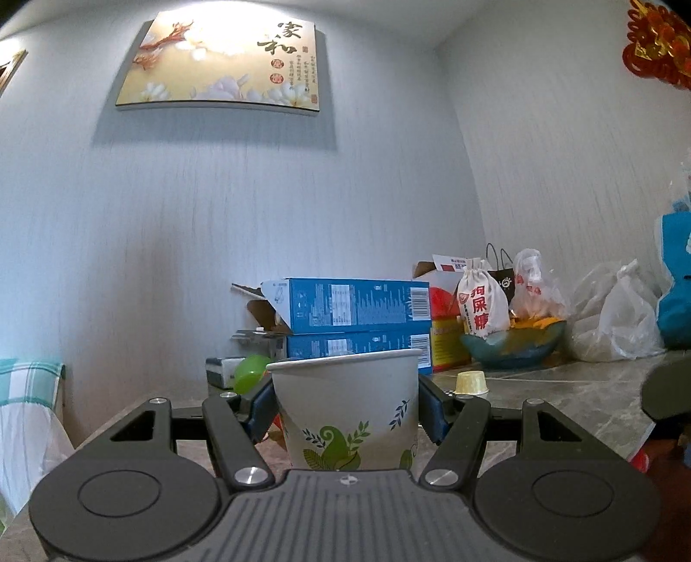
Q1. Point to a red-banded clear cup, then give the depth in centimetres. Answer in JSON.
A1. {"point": null, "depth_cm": null}

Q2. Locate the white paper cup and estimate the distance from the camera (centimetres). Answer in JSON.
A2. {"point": [348, 411], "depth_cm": 10.9}

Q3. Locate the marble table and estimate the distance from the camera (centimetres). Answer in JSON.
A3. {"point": [605, 402], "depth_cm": 23.3}

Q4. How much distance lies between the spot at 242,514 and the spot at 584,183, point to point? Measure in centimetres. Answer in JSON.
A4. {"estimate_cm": 112.5}

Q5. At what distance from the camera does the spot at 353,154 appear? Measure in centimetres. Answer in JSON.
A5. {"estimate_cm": 98.0}

